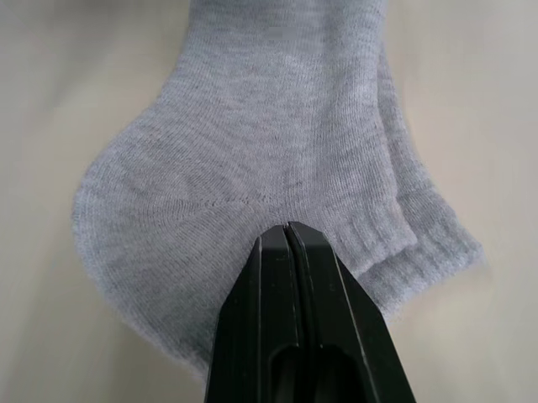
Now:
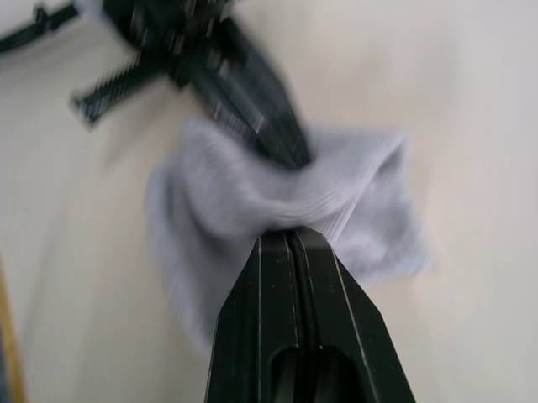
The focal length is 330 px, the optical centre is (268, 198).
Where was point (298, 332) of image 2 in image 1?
on the gripper
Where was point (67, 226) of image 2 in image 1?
out of view
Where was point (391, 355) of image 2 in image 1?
on the gripper
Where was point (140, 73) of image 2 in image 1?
moved
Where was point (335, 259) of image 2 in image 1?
on the gripper
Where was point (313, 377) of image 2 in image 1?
on the gripper
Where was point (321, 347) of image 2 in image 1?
on the gripper
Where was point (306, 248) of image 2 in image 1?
on the gripper
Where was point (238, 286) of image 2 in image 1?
on the gripper
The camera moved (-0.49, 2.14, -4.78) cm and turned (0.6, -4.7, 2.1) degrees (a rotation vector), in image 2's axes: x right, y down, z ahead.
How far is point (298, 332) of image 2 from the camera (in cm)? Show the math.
Match in image 1: it moves with the camera, so can't triangulate
Depth ≈ 5.7 cm
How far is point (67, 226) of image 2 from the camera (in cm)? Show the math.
Match in image 1: out of view, so can't triangulate
Depth ≈ 16.4 cm
